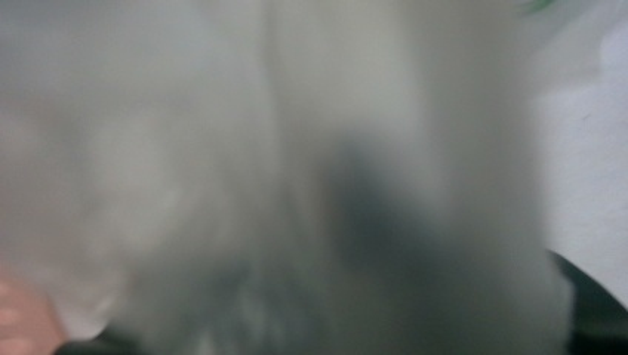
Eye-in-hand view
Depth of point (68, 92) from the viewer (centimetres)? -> 19.9
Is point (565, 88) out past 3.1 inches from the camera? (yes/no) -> Yes
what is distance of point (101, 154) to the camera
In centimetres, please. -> 18.5
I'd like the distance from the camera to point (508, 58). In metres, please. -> 0.128
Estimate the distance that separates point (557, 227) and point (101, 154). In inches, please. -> 8.7
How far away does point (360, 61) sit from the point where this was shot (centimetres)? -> 15.2
